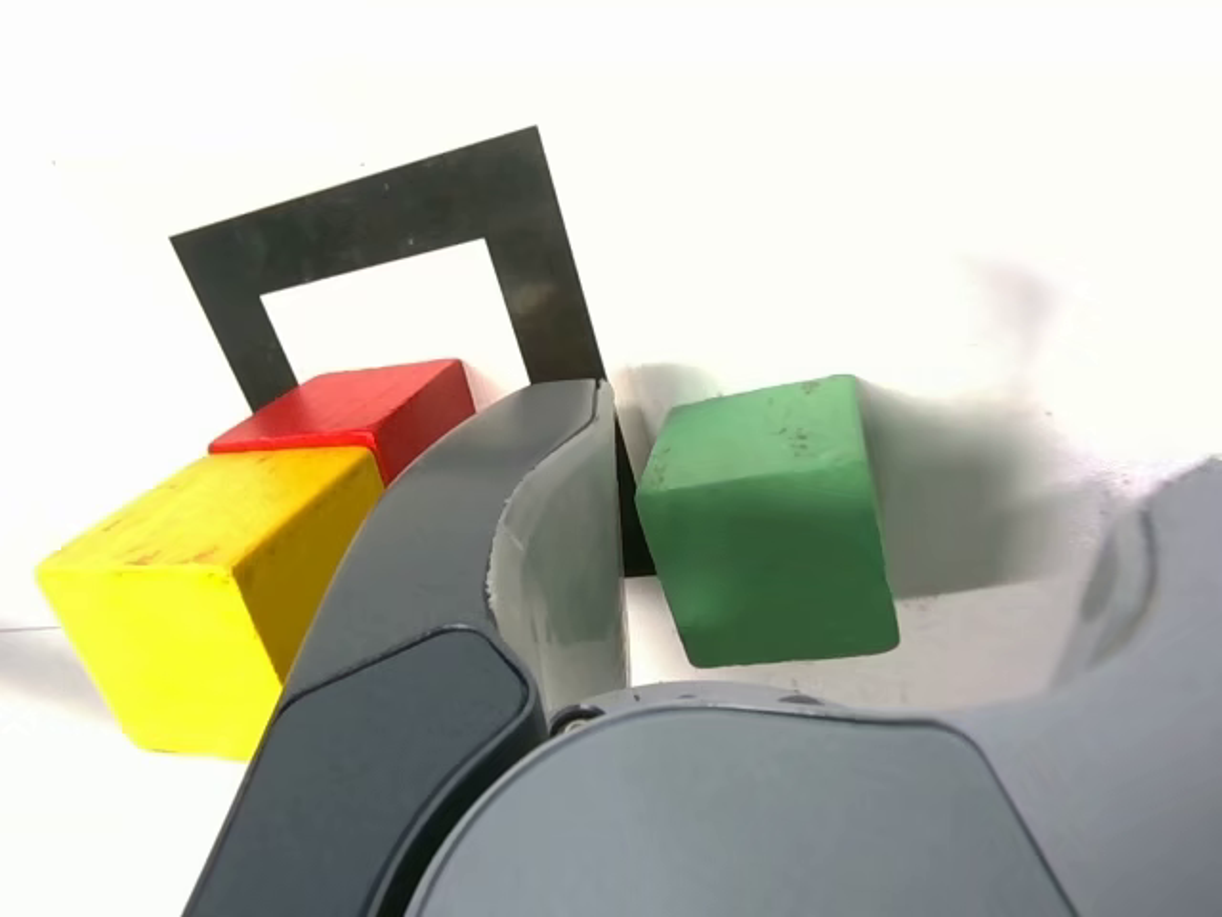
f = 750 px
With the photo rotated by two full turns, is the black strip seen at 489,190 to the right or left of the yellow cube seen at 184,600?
Right.
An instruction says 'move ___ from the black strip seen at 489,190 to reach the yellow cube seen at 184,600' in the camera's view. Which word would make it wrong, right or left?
Right.
